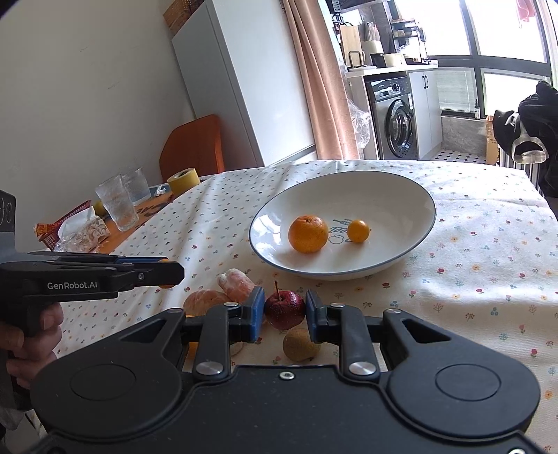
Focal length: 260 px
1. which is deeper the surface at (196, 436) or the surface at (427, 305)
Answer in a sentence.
The more distant is the surface at (427, 305).
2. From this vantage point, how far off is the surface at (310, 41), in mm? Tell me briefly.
About 1005 millimetres from the camera.
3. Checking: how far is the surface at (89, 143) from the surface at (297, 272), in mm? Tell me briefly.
Around 1373 millimetres, point to point.
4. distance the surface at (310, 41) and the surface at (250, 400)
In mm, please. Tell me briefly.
1352 millimetres or so.
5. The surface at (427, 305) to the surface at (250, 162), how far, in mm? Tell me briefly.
roughly 1065 millimetres
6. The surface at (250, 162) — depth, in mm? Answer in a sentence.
I'd estimate 1144 millimetres.
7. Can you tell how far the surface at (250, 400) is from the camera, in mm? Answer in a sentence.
It's roughly 47 millimetres from the lens.
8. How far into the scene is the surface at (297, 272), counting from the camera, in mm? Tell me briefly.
Depth: 211 millimetres.
